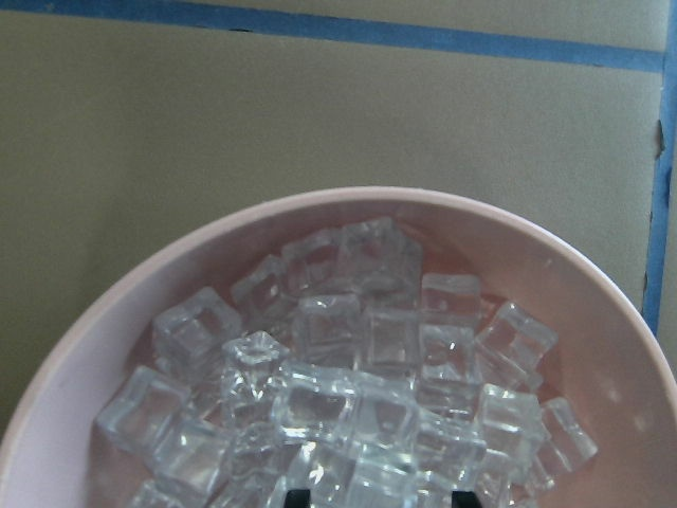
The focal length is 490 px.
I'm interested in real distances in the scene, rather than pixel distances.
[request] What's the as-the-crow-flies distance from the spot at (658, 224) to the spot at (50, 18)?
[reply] 0.299 meters
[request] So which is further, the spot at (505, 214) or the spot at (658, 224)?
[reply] The spot at (658, 224)
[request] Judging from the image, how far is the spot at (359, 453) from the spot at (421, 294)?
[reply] 0.059 meters
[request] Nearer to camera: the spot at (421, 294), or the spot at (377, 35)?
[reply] The spot at (421, 294)
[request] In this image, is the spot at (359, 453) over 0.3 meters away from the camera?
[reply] No
